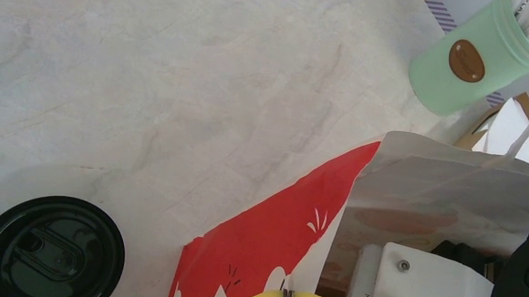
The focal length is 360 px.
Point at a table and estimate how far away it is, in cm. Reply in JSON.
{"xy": [182, 66], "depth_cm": 37.0}
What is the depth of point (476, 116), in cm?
58.7
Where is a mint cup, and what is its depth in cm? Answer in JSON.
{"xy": [467, 62], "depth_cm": 45.6}
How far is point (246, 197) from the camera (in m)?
0.363
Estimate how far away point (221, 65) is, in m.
0.392
